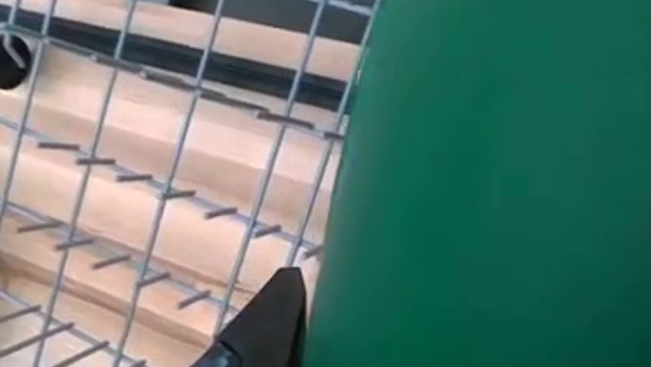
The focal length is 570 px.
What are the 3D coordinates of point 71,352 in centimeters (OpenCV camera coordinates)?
(-21.3, 14.1, 45.9)

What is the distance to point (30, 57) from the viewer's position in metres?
0.458

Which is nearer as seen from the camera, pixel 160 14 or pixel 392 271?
pixel 392 271

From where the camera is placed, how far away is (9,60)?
0.443m

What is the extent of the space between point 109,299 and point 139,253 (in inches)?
1.88

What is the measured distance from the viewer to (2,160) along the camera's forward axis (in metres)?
0.473

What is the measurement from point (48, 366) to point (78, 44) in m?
0.270

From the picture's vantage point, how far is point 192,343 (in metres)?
0.430

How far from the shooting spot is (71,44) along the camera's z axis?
44.4cm

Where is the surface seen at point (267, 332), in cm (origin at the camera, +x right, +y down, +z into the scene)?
(-0.8, 2.0, 7.6)

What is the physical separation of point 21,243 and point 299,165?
257 mm

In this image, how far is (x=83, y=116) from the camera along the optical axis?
451 millimetres

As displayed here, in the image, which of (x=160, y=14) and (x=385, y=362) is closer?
(x=385, y=362)

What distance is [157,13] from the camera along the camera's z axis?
423 mm

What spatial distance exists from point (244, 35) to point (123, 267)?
0.203 meters

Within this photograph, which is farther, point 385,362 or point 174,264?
point 174,264

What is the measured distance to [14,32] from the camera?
437 millimetres

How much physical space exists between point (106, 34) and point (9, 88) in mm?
98

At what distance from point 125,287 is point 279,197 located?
0.492ft

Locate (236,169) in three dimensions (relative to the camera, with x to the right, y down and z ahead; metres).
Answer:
(-0.066, -0.010, 0.418)

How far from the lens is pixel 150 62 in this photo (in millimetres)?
432
